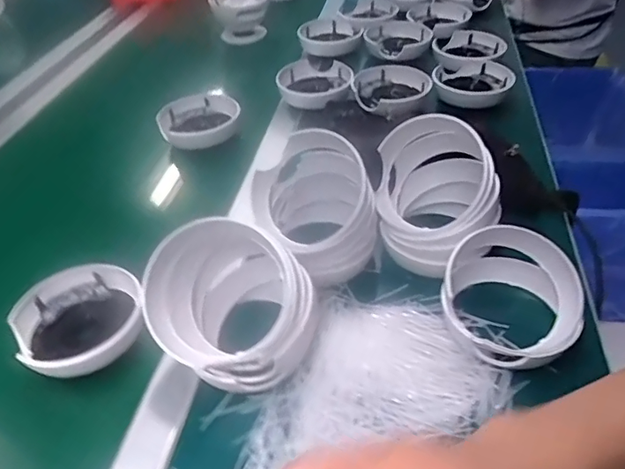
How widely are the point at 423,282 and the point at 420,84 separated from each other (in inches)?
15.22

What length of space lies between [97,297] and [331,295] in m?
0.231

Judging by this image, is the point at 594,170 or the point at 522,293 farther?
the point at 594,170

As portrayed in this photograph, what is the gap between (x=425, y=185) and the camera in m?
0.580

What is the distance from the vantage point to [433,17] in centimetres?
101.7

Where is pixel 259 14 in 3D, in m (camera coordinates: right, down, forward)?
(-0.103, -0.427, 1.005)

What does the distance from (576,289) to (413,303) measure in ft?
0.471

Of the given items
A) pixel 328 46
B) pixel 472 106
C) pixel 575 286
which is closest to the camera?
pixel 575 286

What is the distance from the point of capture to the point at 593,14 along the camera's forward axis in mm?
1145

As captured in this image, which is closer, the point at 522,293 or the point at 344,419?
the point at 344,419

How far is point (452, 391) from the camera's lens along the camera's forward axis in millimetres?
424

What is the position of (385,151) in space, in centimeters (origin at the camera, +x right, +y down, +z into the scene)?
(8.1, -9.2, 57.1)

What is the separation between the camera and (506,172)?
575 millimetres

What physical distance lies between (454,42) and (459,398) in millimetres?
685

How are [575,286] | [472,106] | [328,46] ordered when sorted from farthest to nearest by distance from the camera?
[328,46], [472,106], [575,286]

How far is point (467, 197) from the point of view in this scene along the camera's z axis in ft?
1.889

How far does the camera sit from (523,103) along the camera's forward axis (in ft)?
2.456

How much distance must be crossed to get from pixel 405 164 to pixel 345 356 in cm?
24.1

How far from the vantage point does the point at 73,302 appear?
1.666ft

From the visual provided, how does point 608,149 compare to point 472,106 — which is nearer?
point 472,106

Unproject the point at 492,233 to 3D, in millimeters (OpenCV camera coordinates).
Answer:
(168, -1, 483)

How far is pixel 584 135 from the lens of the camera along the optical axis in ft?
3.913

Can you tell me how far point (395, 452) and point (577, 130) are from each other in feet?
3.850
